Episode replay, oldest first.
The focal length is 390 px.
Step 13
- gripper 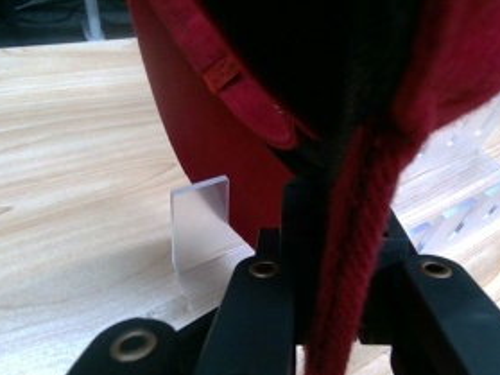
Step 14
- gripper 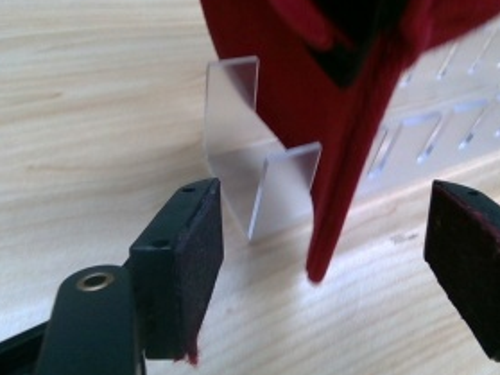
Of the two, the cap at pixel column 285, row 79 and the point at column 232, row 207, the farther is the point at column 232, row 207.
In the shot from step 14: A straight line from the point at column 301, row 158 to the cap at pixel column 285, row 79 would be 40 millimeters long.
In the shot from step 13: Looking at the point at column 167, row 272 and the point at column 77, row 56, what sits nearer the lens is the point at column 167, row 272.
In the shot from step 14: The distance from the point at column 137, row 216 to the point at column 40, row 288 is 54 millimeters.
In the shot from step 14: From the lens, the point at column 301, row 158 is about 167 millimeters away.
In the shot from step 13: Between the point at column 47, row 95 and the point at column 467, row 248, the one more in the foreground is the point at column 467, row 248.
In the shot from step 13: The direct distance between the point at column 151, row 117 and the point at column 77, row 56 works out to 102 millimeters.
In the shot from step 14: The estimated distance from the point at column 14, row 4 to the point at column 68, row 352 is 340 millimeters.
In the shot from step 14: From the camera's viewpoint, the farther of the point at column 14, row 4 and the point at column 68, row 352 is the point at column 14, row 4.
